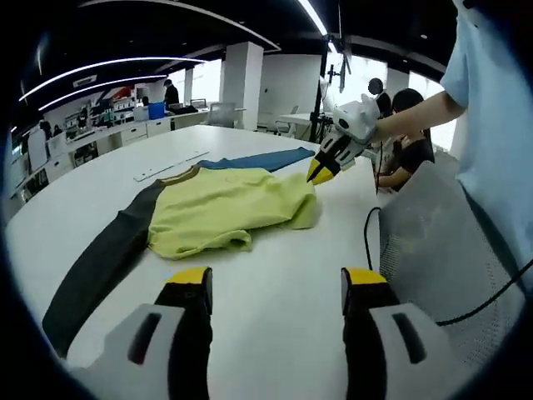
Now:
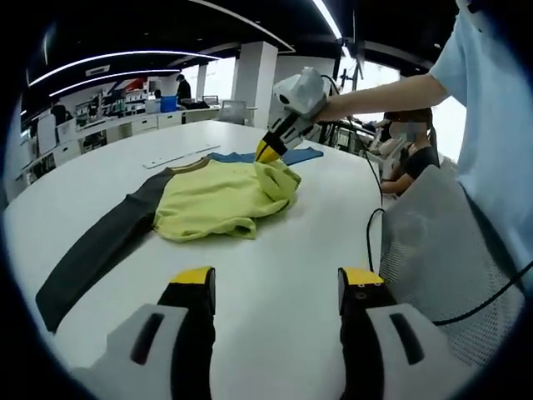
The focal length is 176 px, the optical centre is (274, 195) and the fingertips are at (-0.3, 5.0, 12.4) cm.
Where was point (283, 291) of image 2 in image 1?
[284, 301]
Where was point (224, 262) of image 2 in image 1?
[222, 276]
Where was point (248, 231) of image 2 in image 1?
[243, 243]
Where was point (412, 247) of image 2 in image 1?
[411, 244]
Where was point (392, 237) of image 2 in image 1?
[390, 236]
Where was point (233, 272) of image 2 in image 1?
[232, 286]
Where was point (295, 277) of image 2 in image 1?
[294, 286]
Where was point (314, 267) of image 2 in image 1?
[313, 274]
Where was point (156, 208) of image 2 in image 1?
[148, 225]
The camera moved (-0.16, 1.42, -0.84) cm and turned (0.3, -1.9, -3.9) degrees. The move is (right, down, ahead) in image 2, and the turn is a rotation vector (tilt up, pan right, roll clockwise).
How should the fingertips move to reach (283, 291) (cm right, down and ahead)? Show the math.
In image 1: (284, 301)
Lens distortion: too large to triangulate
Depth by eye ~ 18.0 cm
Right of the camera ~ 1.0 cm
Down from the camera ~ 11.0 cm
From the fingertips = (right, down, depth) - fingertips = (1.0, 11.0, 18.0) - (-0.3, 5.0, 12.4) = (1.3, 6.0, 5.6) cm
Between the fingers? no
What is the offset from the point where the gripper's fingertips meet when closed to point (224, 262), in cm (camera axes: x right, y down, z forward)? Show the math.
In image 1: (222, 276)
Lens distortion: too large to triangulate
Depth by eye ~ 20.4 cm
Right of the camera ~ -6.3 cm
Down from the camera ~ 8.4 cm
From the fingertips = (right, down, depth) - fingertips = (-6.3, 8.4, 20.4) - (-0.3, 5.0, 12.4) = (-6.0, 3.4, 8.0) cm
Between the fingers? no
